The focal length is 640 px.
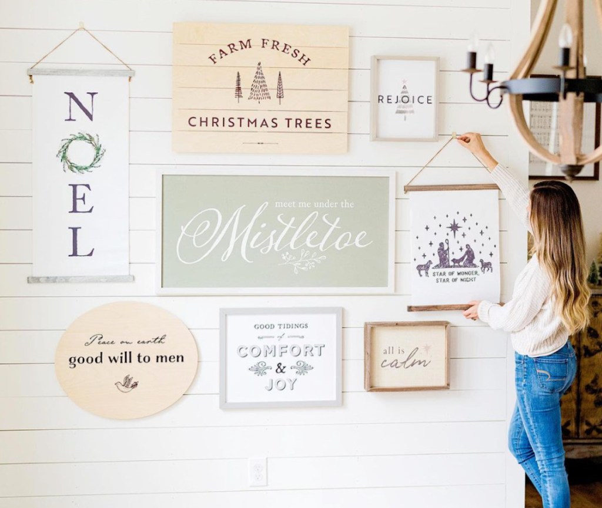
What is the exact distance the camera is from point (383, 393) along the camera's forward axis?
2297 millimetres

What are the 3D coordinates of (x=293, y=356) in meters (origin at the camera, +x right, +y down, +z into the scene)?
(-0.03, 0.37, 2.26)

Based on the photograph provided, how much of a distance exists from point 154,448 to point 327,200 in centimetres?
107

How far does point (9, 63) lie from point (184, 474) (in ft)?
5.08

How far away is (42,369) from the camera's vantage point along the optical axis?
2207 millimetres

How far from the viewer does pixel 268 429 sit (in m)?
2.28

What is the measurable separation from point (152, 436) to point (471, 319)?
3.97 feet

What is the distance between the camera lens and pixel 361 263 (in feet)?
7.44

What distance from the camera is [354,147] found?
2.25m

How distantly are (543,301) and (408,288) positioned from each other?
0.46 m

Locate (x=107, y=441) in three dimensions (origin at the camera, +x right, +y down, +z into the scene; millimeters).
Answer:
(-679, 661, 2232)

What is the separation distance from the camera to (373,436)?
2.30 m

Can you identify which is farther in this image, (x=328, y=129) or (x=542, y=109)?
(x=542, y=109)

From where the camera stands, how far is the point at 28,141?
218 centimetres

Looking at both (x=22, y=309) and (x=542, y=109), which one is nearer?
(x=22, y=309)

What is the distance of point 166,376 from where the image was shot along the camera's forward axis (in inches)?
87.7

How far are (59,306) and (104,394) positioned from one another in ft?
1.13

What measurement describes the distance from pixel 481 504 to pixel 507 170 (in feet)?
4.05

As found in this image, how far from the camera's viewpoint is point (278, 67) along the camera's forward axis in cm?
220

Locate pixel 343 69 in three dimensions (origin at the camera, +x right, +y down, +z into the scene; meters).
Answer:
(0.15, -0.65, 2.22)

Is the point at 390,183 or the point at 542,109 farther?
the point at 542,109
